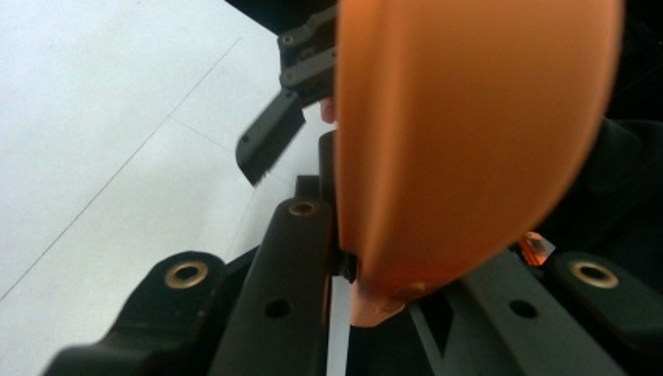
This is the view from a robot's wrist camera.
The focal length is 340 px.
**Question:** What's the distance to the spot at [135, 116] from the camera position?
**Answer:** 26.7 centimeters

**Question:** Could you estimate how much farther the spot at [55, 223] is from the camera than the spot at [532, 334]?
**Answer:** 14.6 centimeters

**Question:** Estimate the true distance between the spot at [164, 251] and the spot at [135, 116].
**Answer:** 11.8 centimeters

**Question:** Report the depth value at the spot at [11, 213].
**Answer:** 18.6 centimeters

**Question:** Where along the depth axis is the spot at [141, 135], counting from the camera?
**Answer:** 26.1 centimeters

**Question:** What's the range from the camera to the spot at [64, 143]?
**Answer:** 22.4 centimeters

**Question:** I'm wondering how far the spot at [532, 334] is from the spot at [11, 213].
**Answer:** 24.7 centimeters

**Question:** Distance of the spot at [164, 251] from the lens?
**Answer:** 22.0 centimeters

